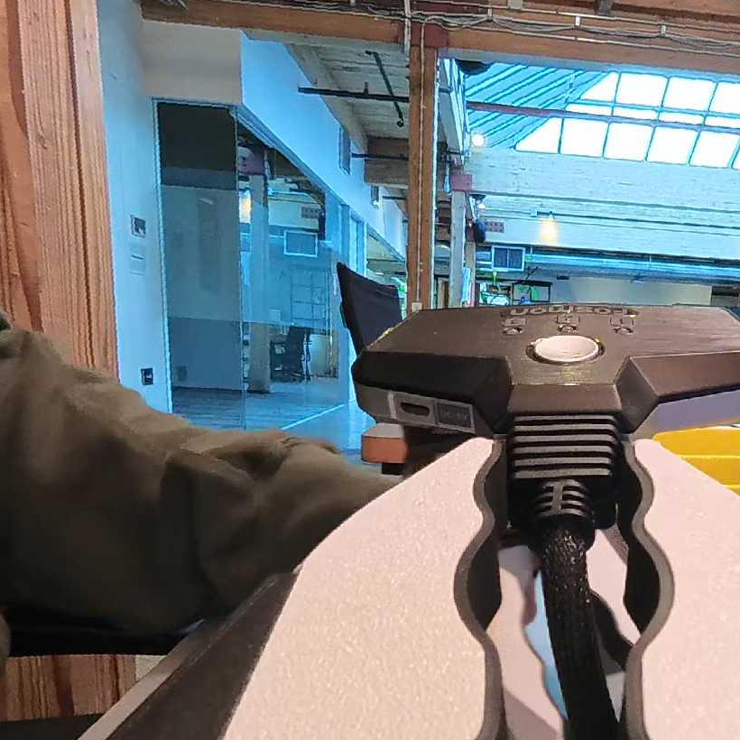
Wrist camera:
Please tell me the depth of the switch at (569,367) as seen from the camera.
about 14.7 cm
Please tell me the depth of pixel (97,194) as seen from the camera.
about 103.0 cm
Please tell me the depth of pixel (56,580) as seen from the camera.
about 41.3 cm
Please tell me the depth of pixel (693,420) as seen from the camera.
about 14.3 cm
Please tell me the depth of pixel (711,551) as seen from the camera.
about 8.6 cm
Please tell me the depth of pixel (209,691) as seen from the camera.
about 8.0 cm
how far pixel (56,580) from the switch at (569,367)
about 34.8 cm
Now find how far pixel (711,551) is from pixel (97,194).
about 102.4 cm
